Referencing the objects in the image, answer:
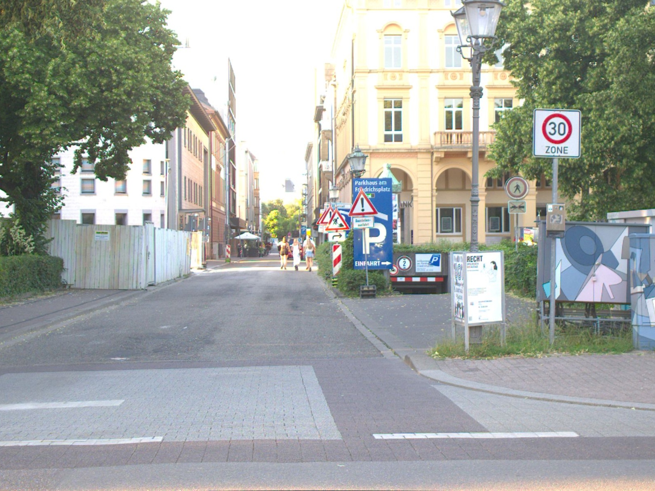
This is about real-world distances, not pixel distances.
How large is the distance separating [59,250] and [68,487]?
3613 centimetres

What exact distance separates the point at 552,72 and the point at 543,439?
1651 inches

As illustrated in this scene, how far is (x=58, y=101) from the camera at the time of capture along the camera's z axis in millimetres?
36995

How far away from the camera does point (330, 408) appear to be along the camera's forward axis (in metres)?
12.3

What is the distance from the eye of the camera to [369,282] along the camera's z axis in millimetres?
39144

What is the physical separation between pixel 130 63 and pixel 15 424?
28.1 meters

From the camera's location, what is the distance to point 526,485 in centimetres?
811

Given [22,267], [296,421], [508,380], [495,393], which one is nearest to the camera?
[296,421]

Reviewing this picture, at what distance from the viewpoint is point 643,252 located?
17506 millimetres

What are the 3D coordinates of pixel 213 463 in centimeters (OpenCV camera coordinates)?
(-74, 140, 907)

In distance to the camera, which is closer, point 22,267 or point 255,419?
point 255,419

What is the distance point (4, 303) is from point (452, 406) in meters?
21.0

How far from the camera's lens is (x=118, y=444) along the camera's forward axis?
10156 millimetres

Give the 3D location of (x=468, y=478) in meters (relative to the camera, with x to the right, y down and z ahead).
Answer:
(0.85, 1.39, 8.42)

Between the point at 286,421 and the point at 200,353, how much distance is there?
8.18 meters

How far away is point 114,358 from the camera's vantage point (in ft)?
62.1

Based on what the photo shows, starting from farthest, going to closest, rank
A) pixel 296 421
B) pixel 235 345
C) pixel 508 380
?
pixel 235 345 > pixel 508 380 > pixel 296 421

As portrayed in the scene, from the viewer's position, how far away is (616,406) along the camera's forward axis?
12469 mm

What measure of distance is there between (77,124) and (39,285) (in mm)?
4512

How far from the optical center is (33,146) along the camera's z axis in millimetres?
40791

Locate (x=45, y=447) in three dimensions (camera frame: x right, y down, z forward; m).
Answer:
(-2.02, 1.44, 10.02)

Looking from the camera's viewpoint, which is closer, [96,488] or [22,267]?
[96,488]

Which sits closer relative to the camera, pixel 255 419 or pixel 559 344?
pixel 255 419
